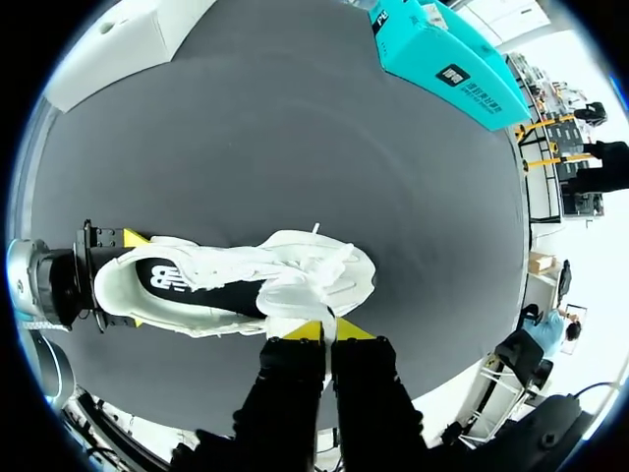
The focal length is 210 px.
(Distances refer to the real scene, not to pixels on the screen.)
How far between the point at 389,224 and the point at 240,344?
0.267 meters

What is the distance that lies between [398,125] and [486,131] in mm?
359

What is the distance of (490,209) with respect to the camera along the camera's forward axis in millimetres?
385

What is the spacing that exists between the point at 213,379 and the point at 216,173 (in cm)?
28.5

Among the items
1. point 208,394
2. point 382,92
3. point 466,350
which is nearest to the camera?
point 208,394

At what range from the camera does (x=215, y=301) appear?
0.197 m

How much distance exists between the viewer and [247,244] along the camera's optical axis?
23.1 centimetres

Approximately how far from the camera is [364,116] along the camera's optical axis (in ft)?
0.893

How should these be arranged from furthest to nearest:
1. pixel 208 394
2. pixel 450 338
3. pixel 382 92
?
pixel 450 338
pixel 382 92
pixel 208 394

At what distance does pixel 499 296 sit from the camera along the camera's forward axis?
421mm

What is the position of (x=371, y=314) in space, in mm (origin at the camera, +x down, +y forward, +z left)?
(106, 286, -61)

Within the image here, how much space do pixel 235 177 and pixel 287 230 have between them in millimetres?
93

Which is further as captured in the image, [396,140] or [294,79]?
[396,140]

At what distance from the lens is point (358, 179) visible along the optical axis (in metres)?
0.272

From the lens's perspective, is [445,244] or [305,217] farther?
[445,244]

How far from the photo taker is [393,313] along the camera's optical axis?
0.299 m

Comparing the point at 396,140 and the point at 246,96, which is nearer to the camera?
the point at 246,96

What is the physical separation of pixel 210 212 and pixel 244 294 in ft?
0.342

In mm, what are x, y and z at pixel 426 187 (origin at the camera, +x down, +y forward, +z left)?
(-92, 311, -162)

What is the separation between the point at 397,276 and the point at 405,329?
0.326 feet

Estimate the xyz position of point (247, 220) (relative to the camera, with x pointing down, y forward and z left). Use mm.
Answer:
(-25, 230, 97)

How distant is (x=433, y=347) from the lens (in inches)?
13.28

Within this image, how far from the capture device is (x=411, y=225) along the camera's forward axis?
0.990ft
